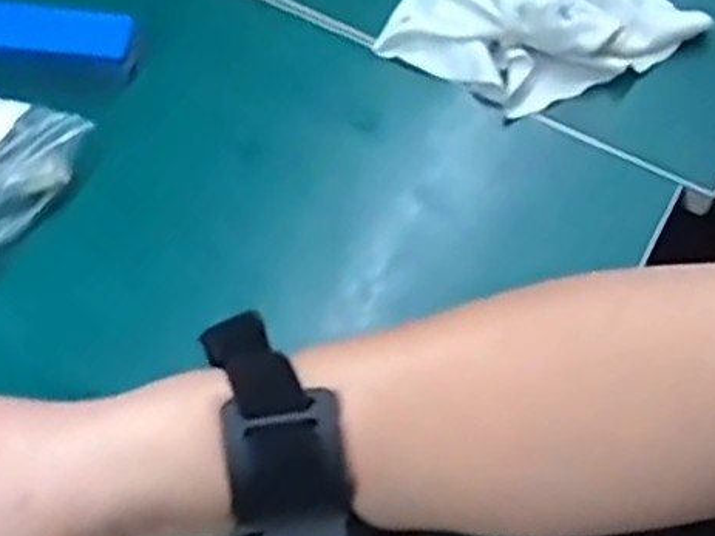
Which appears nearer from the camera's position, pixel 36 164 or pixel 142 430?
pixel 142 430

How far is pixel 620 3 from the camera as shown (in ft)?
1.450

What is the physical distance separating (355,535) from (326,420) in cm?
4.0

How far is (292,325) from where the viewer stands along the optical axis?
15.68 inches

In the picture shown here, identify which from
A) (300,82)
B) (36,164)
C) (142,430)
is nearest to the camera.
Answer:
(142,430)

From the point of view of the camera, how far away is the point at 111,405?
0.299m

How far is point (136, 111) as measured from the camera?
1.411ft

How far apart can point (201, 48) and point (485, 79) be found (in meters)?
0.125

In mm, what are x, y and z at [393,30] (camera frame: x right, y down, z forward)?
(16, -106, 443)

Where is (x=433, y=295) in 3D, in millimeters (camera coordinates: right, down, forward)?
(30, 11, 395)

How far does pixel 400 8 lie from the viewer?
0.451m

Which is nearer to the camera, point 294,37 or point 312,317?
point 312,317

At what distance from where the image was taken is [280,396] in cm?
29.9

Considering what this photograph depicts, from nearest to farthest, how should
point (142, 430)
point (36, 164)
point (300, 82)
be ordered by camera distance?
point (142, 430) < point (36, 164) < point (300, 82)

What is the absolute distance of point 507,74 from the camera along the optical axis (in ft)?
1.418

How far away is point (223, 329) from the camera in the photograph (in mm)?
331

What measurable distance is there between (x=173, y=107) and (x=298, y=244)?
0.084m

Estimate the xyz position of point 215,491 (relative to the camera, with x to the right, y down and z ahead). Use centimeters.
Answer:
(-4.2, 6.6, 29.4)

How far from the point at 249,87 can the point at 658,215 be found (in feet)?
0.604

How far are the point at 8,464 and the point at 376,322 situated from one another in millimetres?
159

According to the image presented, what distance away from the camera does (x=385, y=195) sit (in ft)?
1.345

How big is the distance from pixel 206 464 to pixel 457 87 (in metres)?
0.216
